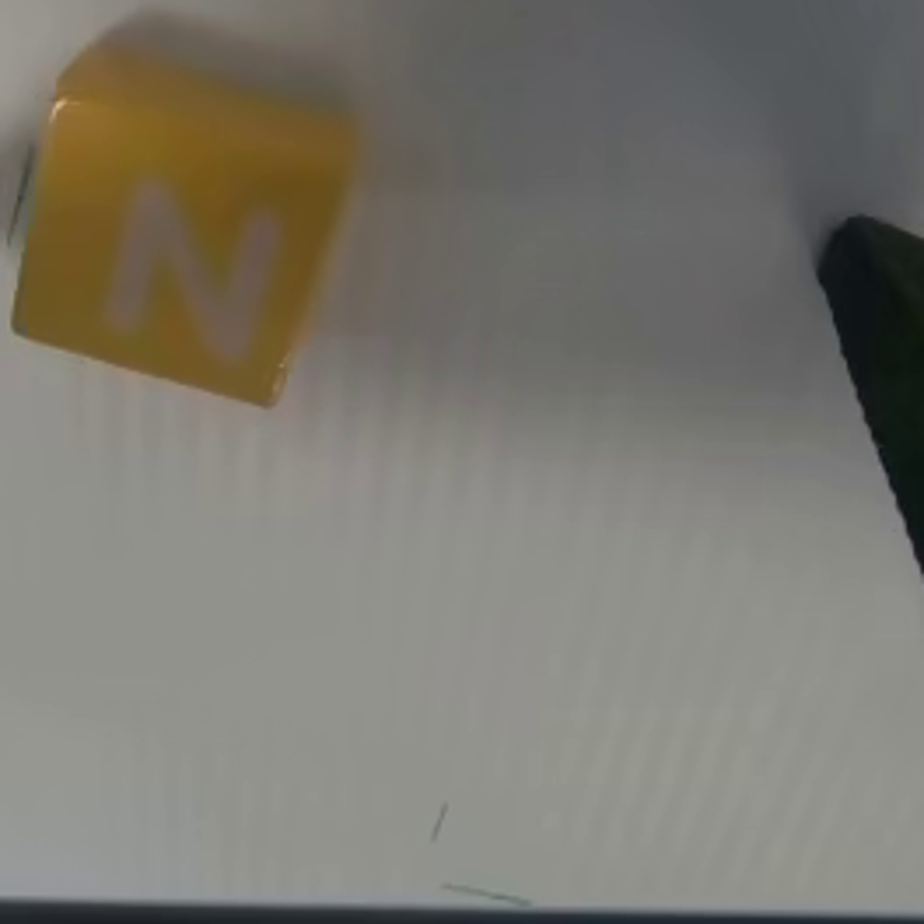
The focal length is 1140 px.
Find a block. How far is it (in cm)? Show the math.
Location: (194, 173)
Edge pixels: (33, 179), (325, 267)
Size in the image = sqrt((325 - 33)^2 + (267 - 179)^2) = 305 px
Actual size: about 3.0 cm
Depth = focal length * actual size / size in the image = 1140 * 3.0 / 305 = 11.2 cm
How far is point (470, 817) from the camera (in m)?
0.170
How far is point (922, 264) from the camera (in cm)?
11.0
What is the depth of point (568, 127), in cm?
11.9
